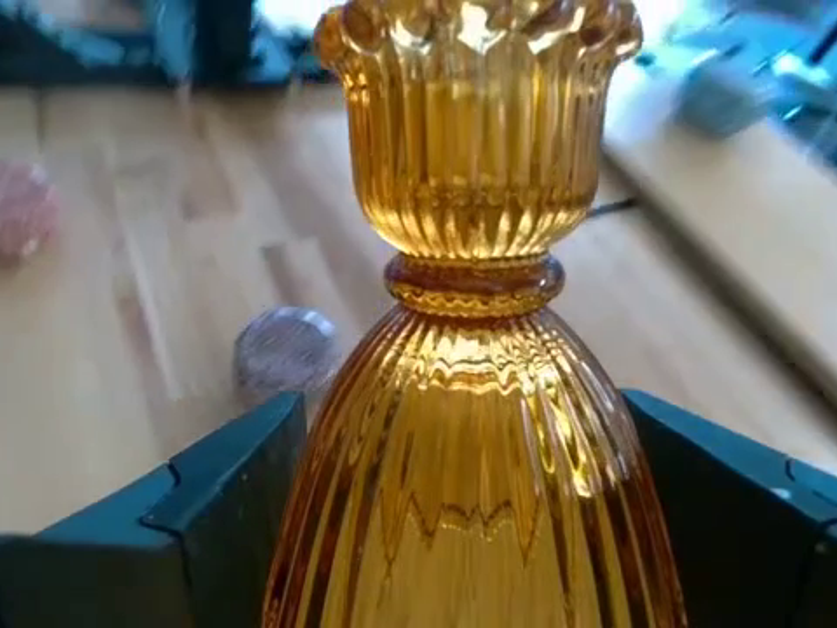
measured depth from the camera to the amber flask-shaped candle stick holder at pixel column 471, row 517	7.0cm
